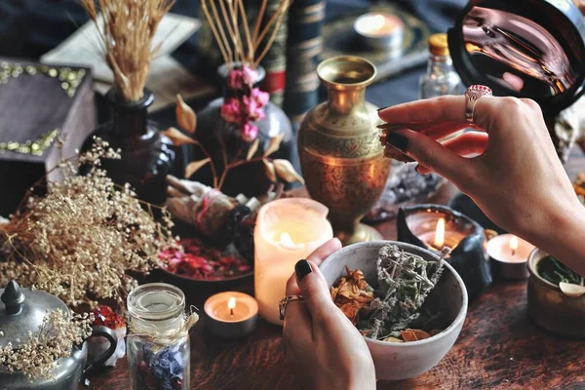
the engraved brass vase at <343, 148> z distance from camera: 38.4 inches
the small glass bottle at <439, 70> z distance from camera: 46.3 inches
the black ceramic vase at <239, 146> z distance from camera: 42.3 inches
